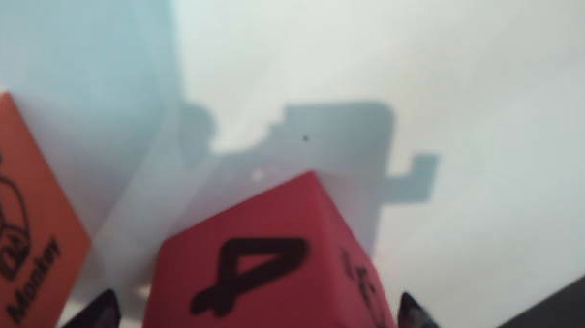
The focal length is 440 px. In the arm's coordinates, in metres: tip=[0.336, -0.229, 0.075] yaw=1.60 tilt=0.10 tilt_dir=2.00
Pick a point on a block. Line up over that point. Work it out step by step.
Block: pixel (270, 282)
Where the gripper would land: (256, 308)
Gap right in the image ≈ 0.003 m
Gap up in the image ≈ 0.001 m
Image right, in the arm's axes = (cos(yaw), sin(yaw)) = (cos(1.60), sin(1.60)) = (-0.029, 1.000)
Image up, in the arm's axes = (-sin(yaw), cos(yaw)) = (-1.000, -0.029)
Move = gap right × image right + gap up × image up = 0.003 × (-0.029, 1.000) + 0.001 × (-1.000, -0.029) = (-0.001, 0.003) m
New position = tip + move = (0.336, -0.229) + (-0.001, 0.003) = (0.335, -0.226) m
Length of the move = √((-0.001)² + 0.003²) = 0.003 m
Lined up before the move (within 0.02 m)? 0.003 < 0.02, so yes
